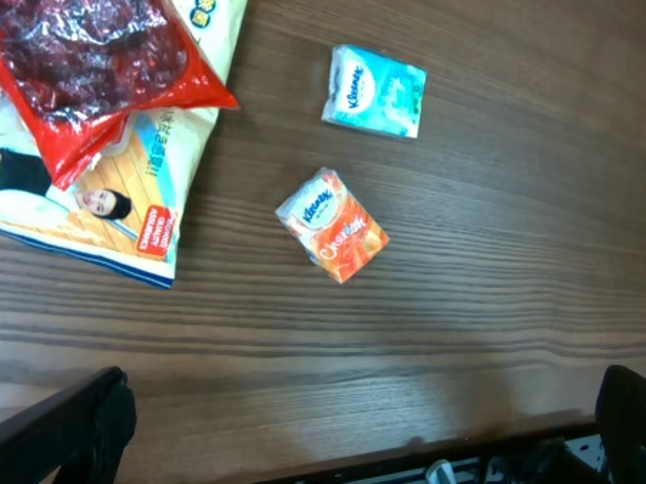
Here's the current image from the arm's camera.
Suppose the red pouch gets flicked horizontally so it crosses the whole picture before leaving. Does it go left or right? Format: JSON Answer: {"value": "right"}
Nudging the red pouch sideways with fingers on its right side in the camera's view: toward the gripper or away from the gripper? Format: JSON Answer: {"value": "away from the gripper"}
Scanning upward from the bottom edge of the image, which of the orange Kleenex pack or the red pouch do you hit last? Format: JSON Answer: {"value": "the red pouch"}
